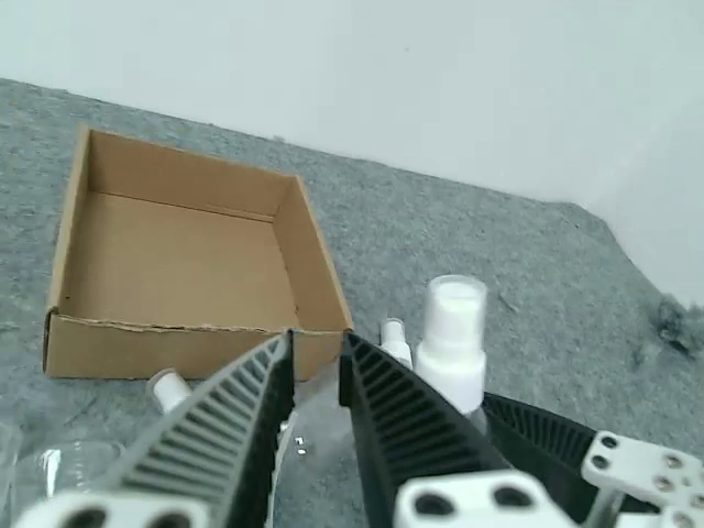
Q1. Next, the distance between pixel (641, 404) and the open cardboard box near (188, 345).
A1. approx. 40.5cm

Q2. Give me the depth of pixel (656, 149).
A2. approx. 68.4cm

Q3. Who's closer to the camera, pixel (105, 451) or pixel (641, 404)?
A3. pixel (105, 451)

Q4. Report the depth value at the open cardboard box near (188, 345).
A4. approx. 27.1cm

